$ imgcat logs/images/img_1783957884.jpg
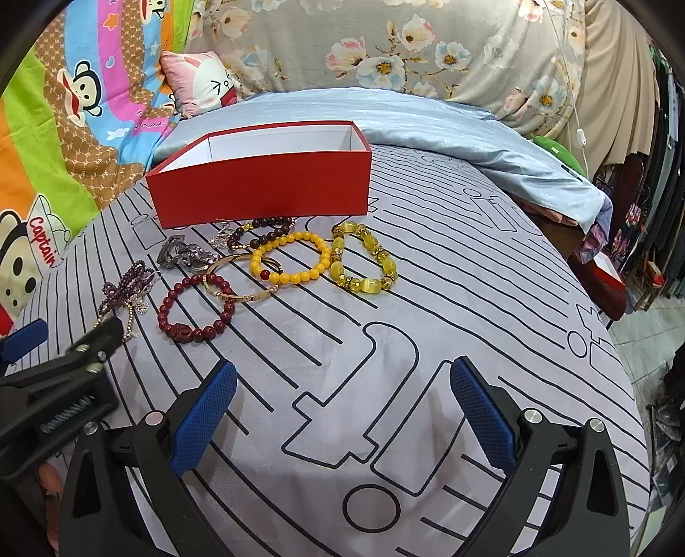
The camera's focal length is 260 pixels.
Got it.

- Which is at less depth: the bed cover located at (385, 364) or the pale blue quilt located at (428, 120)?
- Weighing the bed cover located at (385, 364) against the pale blue quilt located at (428, 120) for camera distance, the nearer is the bed cover.
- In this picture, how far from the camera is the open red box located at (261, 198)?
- The z-distance from the camera to the open red box located at (261, 198) is 231 millimeters.
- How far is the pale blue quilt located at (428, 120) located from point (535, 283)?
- The real-world distance between the pale blue quilt located at (428, 120) and point (535, 283) is approximately 642 millimeters.
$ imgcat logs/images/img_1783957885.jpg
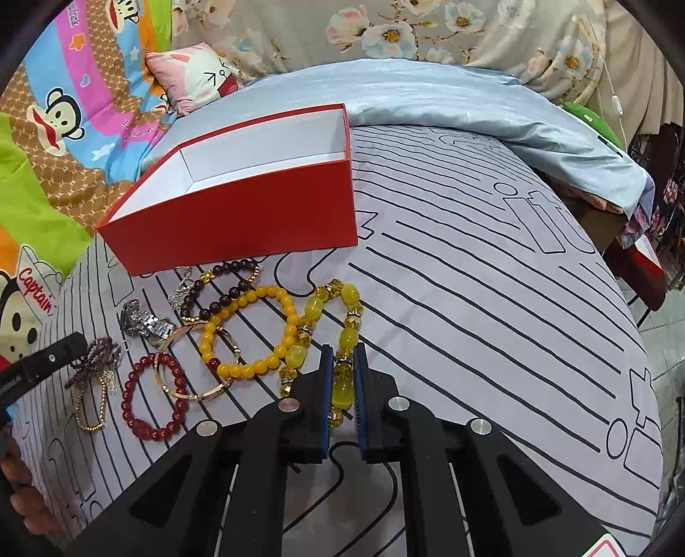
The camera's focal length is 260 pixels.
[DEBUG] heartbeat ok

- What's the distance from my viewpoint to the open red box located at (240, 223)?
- From where the picture was taken, the open red box located at (240, 223) is about 167 millimeters away.
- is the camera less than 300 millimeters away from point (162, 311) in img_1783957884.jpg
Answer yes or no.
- Yes
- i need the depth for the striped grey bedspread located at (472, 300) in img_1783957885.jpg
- The distance between the camera and the striped grey bedspread located at (472, 300) in img_1783957885.jpg comes out to 148 millimeters.
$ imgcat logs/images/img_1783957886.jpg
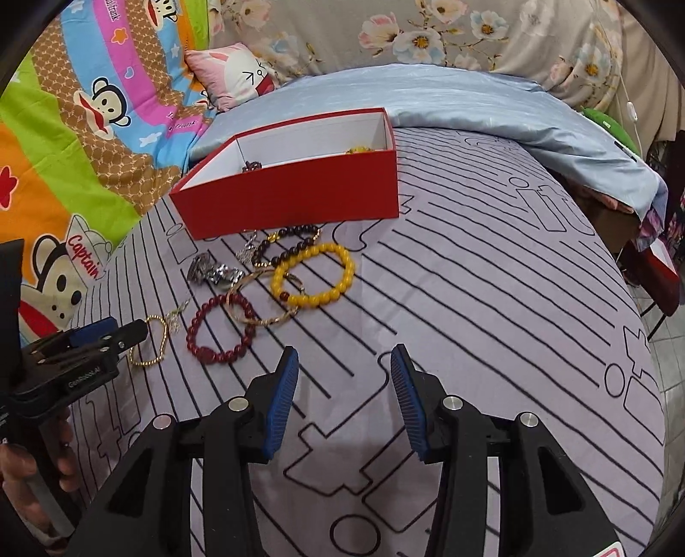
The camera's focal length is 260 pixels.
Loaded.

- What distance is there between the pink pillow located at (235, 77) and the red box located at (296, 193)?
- The estimated distance from the red box located at (296, 193) to the pink pillow located at (235, 77) is 975 millimeters.
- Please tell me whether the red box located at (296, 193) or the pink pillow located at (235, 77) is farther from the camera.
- Comparing how far the red box located at (296, 193) and the pink pillow located at (235, 77) are from the camera, the farther is the pink pillow.
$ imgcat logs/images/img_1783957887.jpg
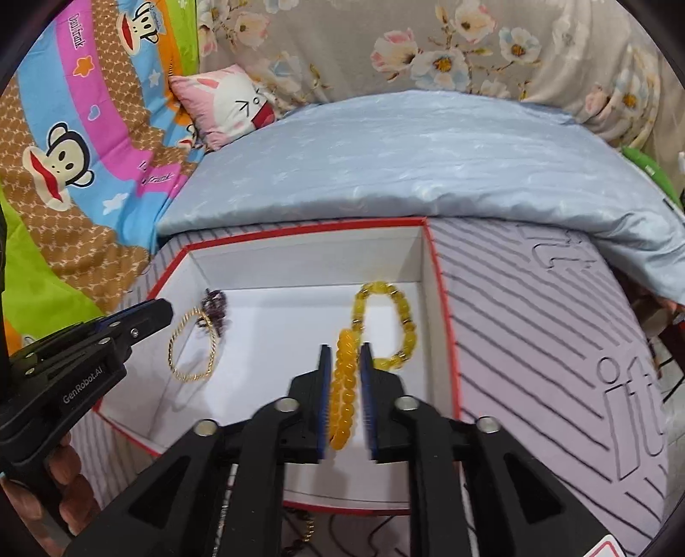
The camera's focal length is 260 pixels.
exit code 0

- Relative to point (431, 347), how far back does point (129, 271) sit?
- The additional distance from the camera to point (129, 271), beyond point (431, 347), is 185 millimeters.
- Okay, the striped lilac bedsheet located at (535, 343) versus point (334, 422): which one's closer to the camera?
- Between the striped lilac bedsheet located at (535, 343) and point (334, 422), the lens is nearest to point (334, 422).
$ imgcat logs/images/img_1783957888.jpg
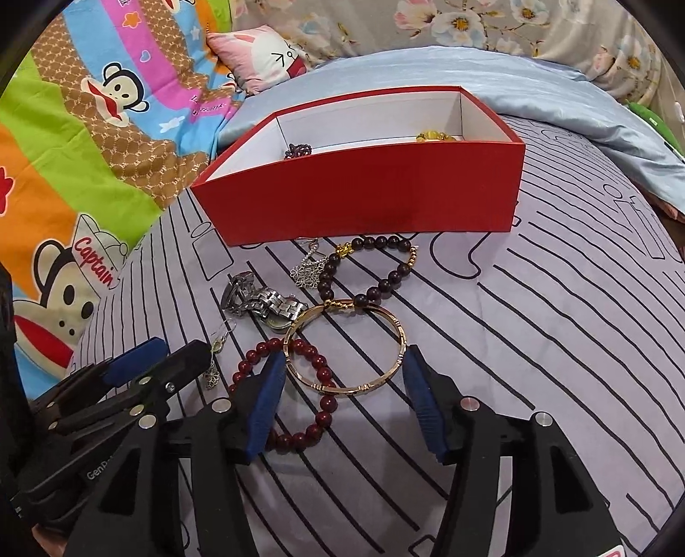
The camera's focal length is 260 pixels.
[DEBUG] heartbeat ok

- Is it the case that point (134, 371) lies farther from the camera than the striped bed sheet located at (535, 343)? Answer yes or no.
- Yes
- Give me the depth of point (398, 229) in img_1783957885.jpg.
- Point (398, 229) in img_1783957885.jpg is at a depth of 194 millimeters.
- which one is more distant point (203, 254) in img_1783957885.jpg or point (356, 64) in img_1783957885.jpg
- Given point (203, 254) in img_1783957885.jpg and point (356, 64) in img_1783957885.jpg, the farther one from the lens is point (356, 64) in img_1783957885.jpg.
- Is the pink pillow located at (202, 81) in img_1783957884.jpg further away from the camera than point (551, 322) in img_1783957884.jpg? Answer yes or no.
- Yes
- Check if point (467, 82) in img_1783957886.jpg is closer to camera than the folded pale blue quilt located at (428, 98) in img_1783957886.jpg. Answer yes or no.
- No
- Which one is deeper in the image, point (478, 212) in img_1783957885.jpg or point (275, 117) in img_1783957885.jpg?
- Between point (478, 212) in img_1783957885.jpg and point (275, 117) in img_1783957885.jpg, the one that lies farther from the camera is point (275, 117) in img_1783957885.jpg.
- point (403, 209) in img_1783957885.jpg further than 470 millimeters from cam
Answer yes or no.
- No
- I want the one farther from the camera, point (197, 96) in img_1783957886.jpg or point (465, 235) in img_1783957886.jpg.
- Of the two, point (197, 96) in img_1783957886.jpg and point (465, 235) in img_1783957886.jpg, the farther is point (197, 96) in img_1783957886.jpg.
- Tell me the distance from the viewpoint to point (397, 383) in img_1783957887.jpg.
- The distance between the lens and point (397, 383) in img_1783957887.jpg is 91 millimeters.
